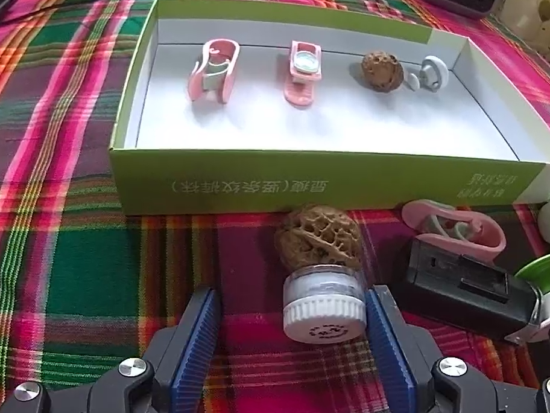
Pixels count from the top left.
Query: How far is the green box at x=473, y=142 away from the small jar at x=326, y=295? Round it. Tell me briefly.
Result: Best guess: 17 centimetres.
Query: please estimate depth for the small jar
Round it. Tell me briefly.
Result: It's roughly 11 centimetres from the lens.
